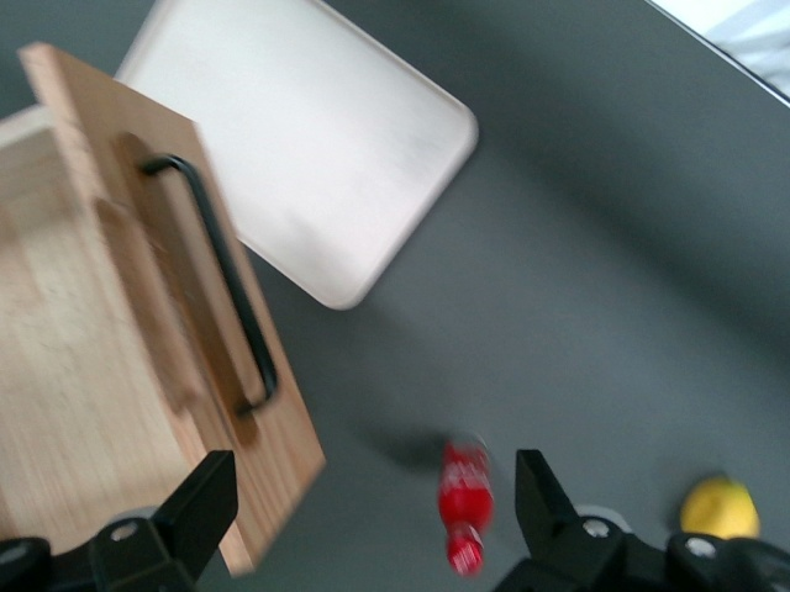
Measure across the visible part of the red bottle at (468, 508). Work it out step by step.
Physical span ≈ 4.9 cm
Opposite edges: (440, 508), (493, 508)
Apparent span = 493 - 440 = 53 px
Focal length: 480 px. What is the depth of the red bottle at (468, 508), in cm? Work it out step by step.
Distance = focal length × physical span / apparent span = 480 × 4.9 / 53 = 44.4 cm
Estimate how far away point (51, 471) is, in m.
0.35
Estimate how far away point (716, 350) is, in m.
0.51
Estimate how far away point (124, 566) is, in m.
0.09
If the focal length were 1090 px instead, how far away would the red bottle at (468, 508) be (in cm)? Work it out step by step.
Distance = focal length × physical span / apparent span = 1090 × 4.9 / 53 = 100.8 cm
